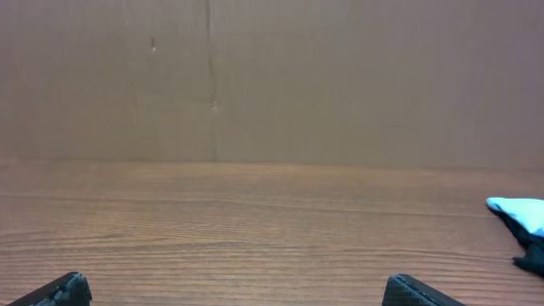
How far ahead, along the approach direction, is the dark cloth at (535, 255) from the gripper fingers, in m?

0.216 m

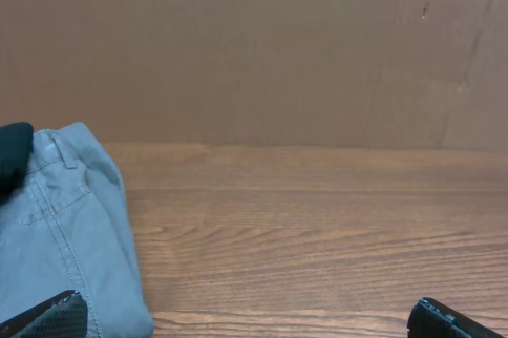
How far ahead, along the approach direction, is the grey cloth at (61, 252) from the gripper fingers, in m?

0.141 m

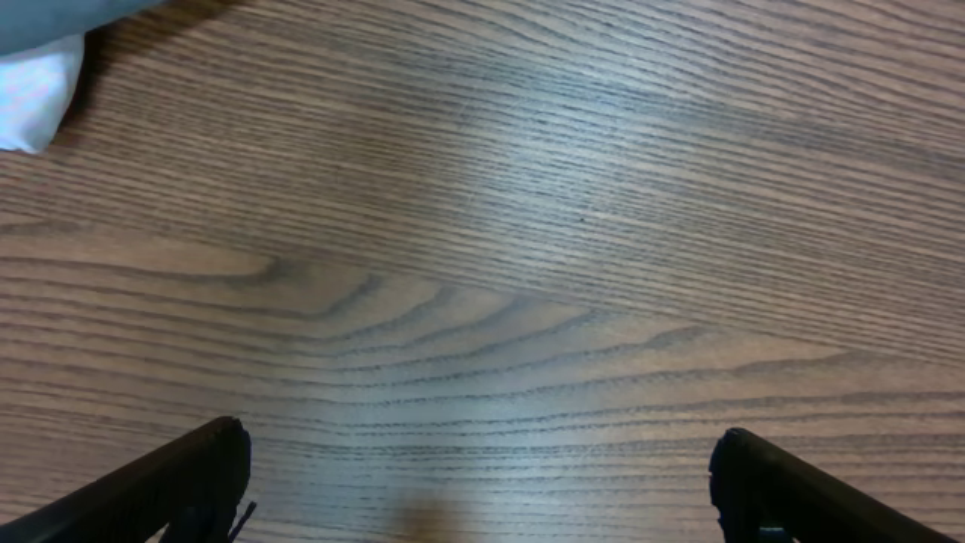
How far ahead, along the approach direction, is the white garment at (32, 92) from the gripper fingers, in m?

0.096 m

